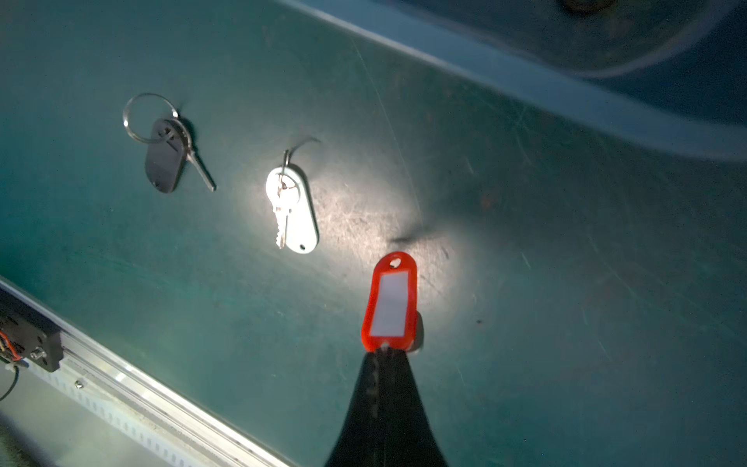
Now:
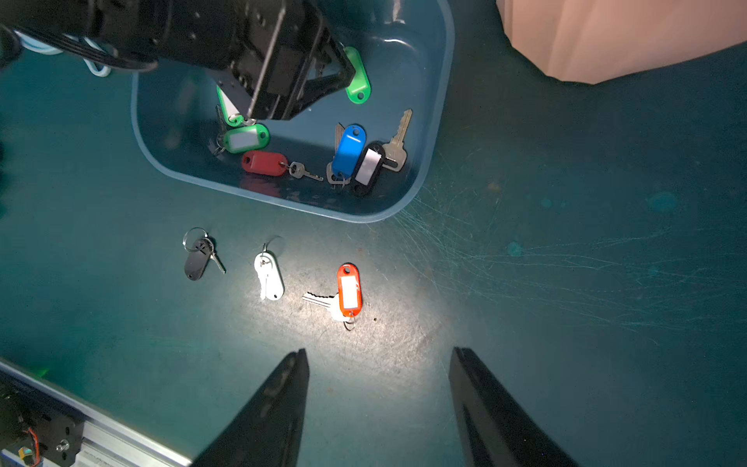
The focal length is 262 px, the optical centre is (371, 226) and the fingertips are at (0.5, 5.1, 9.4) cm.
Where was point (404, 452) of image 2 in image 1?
out of view
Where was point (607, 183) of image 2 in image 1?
out of view
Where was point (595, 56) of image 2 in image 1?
out of view
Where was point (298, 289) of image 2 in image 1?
[345, 245]
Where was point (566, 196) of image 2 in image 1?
out of view
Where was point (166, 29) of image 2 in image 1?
out of view
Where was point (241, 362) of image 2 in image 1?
[249, 321]
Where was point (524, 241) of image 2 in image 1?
out of view
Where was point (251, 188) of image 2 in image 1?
out of view
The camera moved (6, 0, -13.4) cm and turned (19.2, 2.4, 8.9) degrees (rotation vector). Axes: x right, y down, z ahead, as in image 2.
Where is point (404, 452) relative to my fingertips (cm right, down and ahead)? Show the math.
Match in image 1: out of view, so can't triangulate
Depth by eye ~ 26.7 cm
Right of the camera ~ 3.4 cm
Down from the camera ~ 21.5 cm
From the fingertips = (right, down, depth) - fingertips = (3.4, 21.5, 26.7) - (0.5, 5.1, 9.4) = (2.9, 16.4, 17.3) cm
Between the fingers? no
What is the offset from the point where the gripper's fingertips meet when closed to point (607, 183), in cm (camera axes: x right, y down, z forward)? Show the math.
Match in image 1: out of view, so can't triangulate
Depth by eye ~ 22.0 cm
Right of the camera ~ 19.8 cm
Down from the camera ~ -3.4 cm
From the fingertips = (right, down, depth) - fingertips = (19.8, -3.4, 22.0) - (0.5, 5.1, 9.4) = (19.3, -8.5, 12.6) cm
Between the fingers? no
